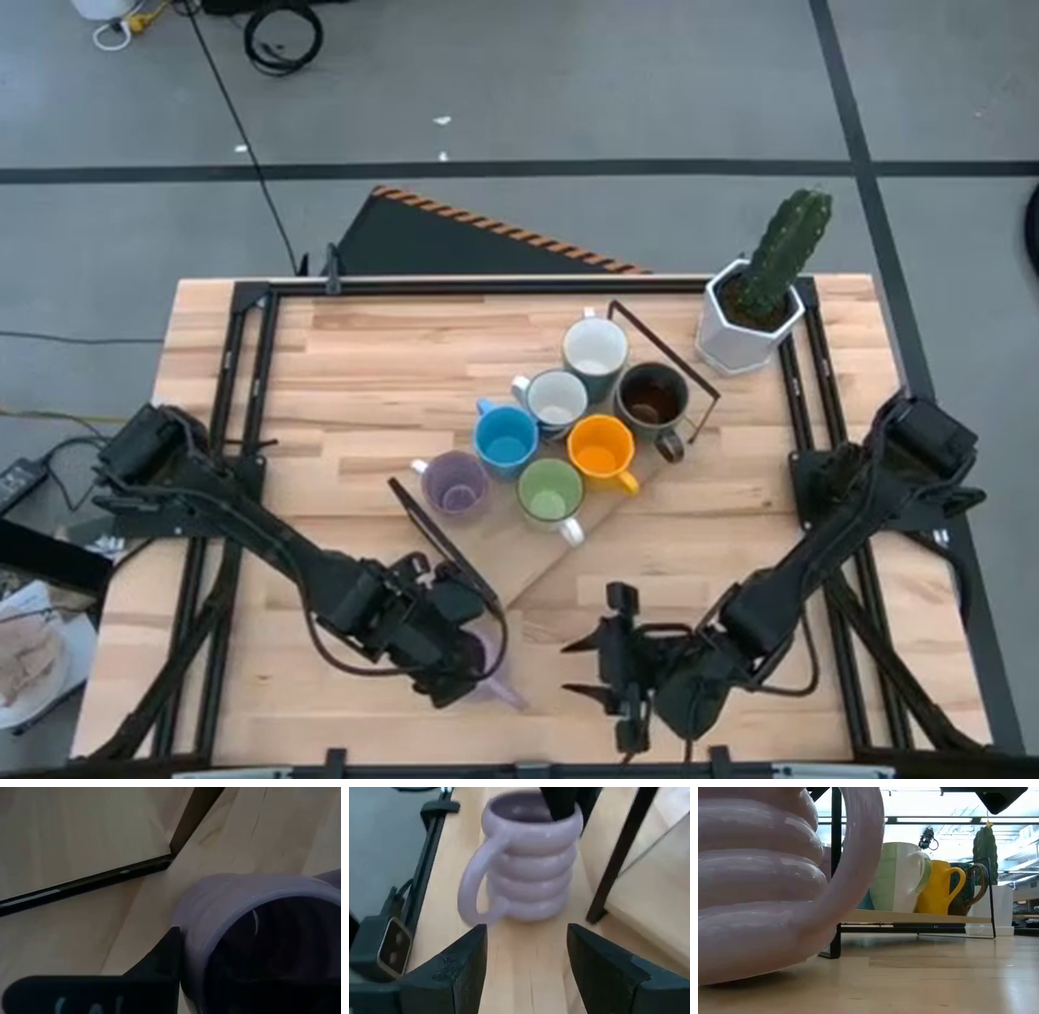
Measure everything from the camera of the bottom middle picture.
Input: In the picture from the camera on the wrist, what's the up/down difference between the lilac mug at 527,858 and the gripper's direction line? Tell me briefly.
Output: Should be 0.014 meters up.
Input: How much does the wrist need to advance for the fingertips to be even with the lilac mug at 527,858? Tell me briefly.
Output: Around 0.088 meters to go.
